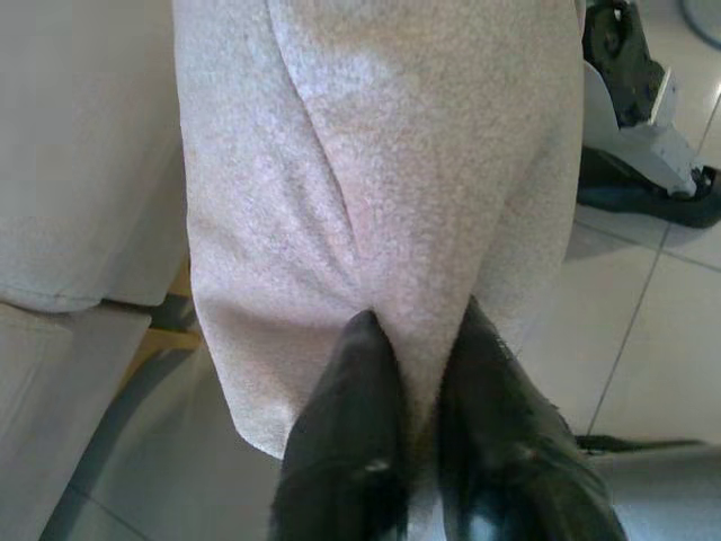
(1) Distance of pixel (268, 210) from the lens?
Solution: 10.3 centimeters
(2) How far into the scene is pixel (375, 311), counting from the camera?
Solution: 7.4 centimeters
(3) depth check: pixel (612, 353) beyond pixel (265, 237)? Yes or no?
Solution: yes
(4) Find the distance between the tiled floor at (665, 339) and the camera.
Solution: 61.0 centimeters
